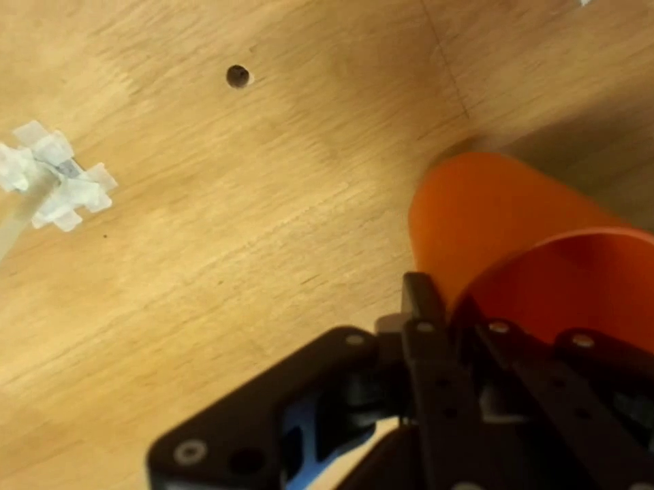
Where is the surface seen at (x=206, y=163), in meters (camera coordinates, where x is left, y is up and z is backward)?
(0.055, 0.037, -0.232)

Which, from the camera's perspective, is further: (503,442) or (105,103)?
(105,103)

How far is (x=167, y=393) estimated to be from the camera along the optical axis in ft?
1.04

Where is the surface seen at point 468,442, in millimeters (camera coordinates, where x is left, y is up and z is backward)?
(-23, -32, -79)

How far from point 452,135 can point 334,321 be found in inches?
4.91

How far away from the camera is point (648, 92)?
22.4cm

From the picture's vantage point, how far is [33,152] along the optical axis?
225mm

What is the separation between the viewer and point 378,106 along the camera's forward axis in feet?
0.72

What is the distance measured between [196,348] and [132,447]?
0.351 ft

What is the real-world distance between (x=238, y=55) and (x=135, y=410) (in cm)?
23.5

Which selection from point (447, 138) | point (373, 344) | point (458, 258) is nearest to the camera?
point (373, 344)

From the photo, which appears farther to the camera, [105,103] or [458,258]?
[105,103]

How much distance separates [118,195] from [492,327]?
0.18m

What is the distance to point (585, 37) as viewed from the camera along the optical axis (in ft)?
0.69

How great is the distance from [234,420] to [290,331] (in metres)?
0.20

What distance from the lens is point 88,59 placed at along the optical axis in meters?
0.20

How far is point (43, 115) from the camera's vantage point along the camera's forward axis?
21.6 cm

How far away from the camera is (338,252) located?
26.3cm

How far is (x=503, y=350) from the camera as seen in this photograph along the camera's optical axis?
0.12 m

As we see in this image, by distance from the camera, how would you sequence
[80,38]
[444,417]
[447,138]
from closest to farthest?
[444,417], [80,38], [447,138]

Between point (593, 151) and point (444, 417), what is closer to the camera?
point (444, 417)

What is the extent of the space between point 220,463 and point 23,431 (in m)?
0.31

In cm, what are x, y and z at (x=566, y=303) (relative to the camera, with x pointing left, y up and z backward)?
(-9.2, -2.2, -19.1)
